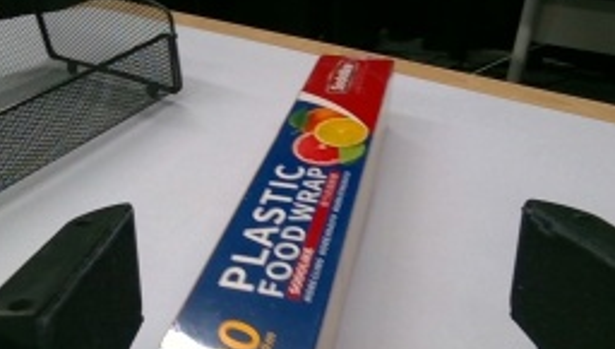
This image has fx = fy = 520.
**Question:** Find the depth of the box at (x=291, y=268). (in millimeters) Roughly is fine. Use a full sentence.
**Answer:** The depth of the box at (x=291, y=268) is 201 mm.

